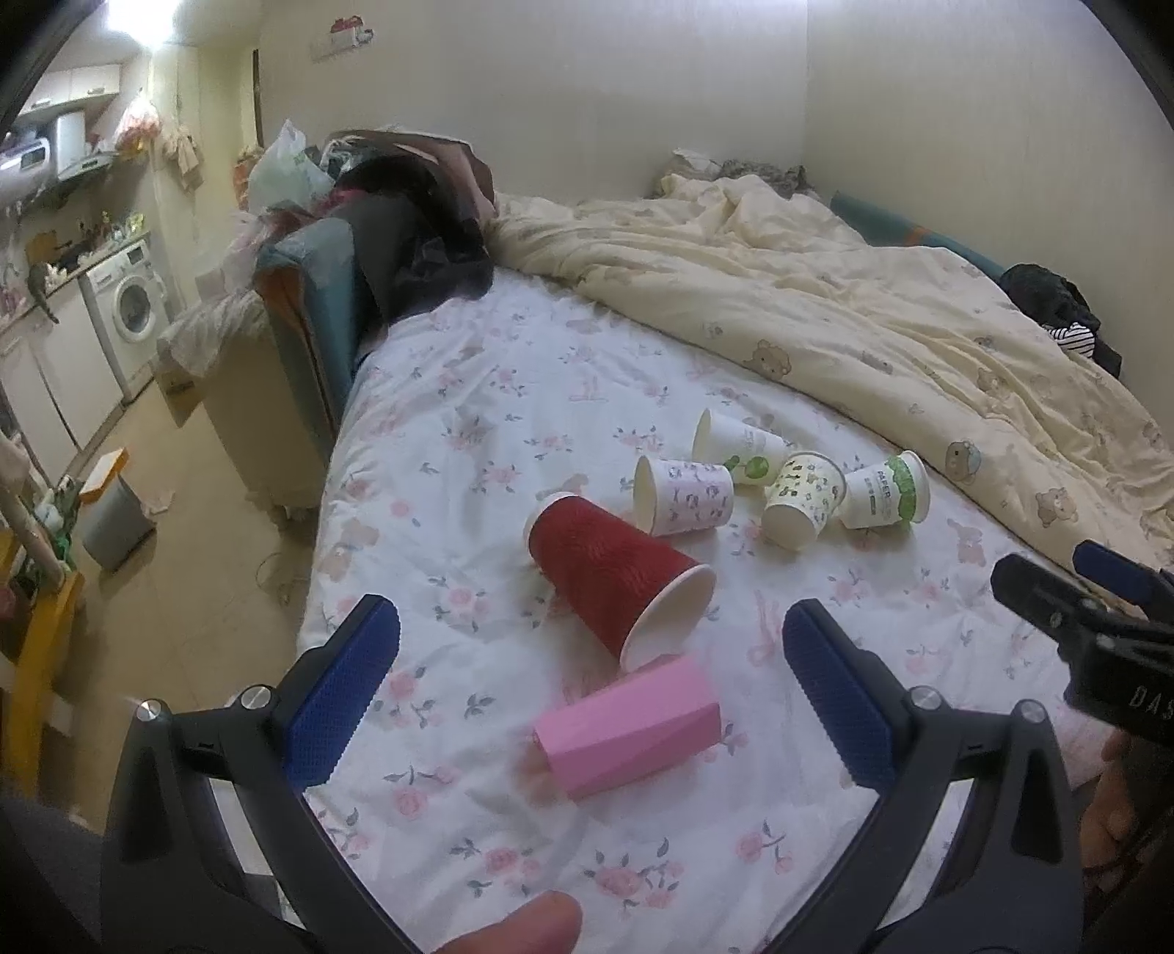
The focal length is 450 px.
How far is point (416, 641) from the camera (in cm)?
28.7
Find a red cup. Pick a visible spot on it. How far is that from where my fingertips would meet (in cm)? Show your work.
Where the fingertips would meet: at (589, 588), depth: about 13.1 cm
Red cup: at (637, 591), depth: about 25.2 cm
Forward = object depth - fingertip depth = 25.2 - 13.1 = 12.1 cm
Right of the fingertips: about 2.8 cm
Down from the fingertips: about 3.4 cm
Distance = sqrt(forward^2 + right^2 + down^2) = sqrt(12.1^2 + 2.8^2 + 3.4^2) = 12.9 cm
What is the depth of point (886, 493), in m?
0.348
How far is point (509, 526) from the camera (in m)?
0.378
